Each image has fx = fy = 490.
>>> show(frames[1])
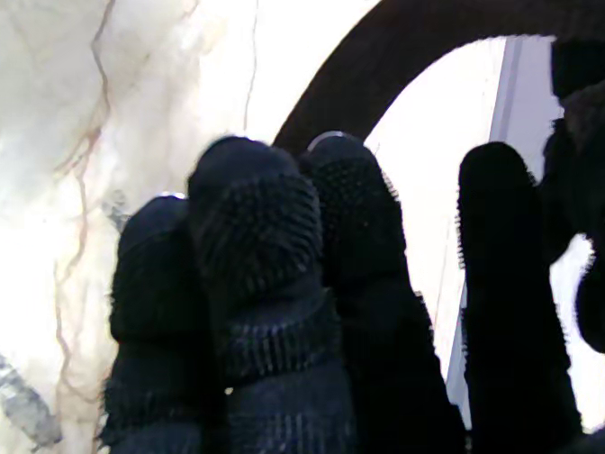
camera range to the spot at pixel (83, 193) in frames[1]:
6.4 inches
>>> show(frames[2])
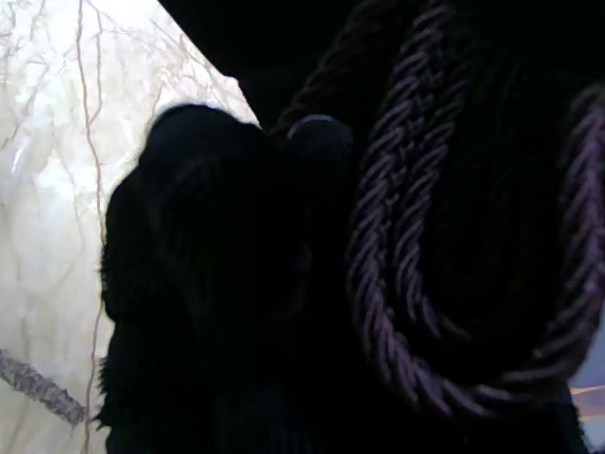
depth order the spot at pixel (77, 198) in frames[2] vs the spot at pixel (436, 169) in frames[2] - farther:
the spot at pixel (77, 198) in frames[2]
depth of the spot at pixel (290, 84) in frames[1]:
9.9 inches
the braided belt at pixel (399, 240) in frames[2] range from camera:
3.0 inches
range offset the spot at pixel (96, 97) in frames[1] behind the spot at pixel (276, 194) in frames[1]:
3.6 inches
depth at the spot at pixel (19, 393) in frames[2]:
7.6 inches
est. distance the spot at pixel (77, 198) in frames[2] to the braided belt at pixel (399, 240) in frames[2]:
7.8 inches
